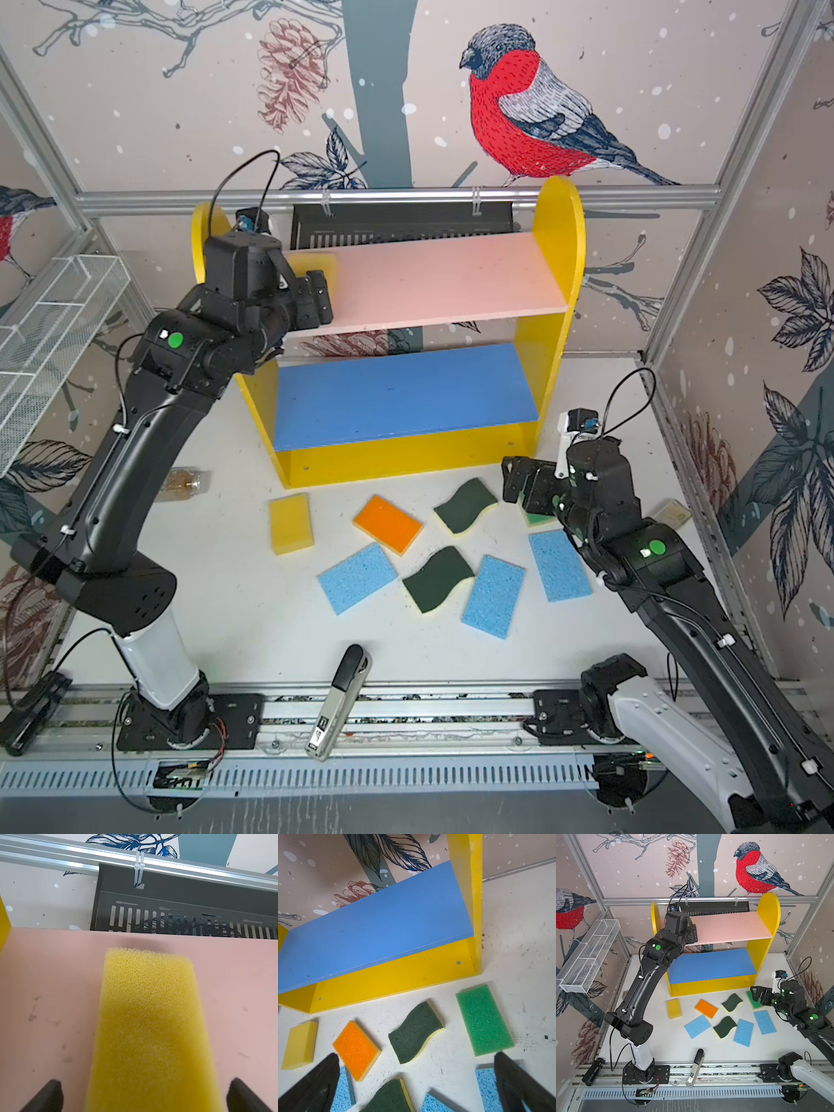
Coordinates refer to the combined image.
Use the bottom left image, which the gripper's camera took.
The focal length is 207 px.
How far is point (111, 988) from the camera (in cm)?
13.8
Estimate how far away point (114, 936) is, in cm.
21.1
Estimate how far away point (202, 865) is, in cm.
32.5
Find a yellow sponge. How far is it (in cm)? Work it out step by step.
Pixel: (149, 1039)
Endpoints: (94, 1044), (210, 1044)
Size in the image = 210 − 94 = 116 px
True size ≈ 6.7 cm
Depth = focal length × true size / size in the image = 207 × 6.7 / 116 = 12.0 cm
